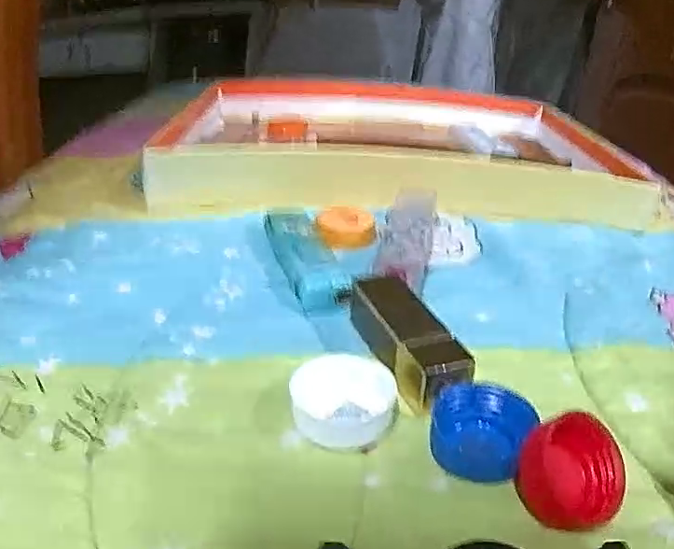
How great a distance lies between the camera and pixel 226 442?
156 millimetres

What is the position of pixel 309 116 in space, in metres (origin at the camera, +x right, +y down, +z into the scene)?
(-0.029, -0.143, 0.507)

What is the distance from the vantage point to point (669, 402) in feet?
0.566

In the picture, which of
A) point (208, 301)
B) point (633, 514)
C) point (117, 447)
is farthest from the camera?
point (208, 301)

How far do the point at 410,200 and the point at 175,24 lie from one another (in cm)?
178.2

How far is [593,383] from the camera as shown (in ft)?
0.597

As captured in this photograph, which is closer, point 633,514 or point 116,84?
point 633,514

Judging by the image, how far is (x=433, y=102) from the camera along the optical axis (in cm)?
50.5

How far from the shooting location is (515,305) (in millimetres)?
227

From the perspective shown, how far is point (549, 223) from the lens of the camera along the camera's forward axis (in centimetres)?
31.6

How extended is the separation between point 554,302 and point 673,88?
2.853 ft

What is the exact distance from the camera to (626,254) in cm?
28.7

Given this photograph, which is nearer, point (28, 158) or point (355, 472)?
point (355, 472)

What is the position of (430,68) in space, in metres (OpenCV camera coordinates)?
(0.253, -0.645, 1.685)

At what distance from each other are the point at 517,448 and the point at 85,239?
23.3 centimetres

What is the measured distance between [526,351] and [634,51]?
108.6 centimetres

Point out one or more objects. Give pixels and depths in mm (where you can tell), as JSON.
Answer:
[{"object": "blue cap", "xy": [479, 432], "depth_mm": 142}, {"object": "orange cap", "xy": [346, 227], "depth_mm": 267}, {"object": "clear floral box", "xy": [411, 232]}, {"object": "white cap", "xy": [341, 401], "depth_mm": 156}, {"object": "gold box", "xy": [411, 339], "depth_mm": 174}, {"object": "red cap", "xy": [570, 471], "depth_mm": 124}]

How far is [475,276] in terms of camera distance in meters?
0.248
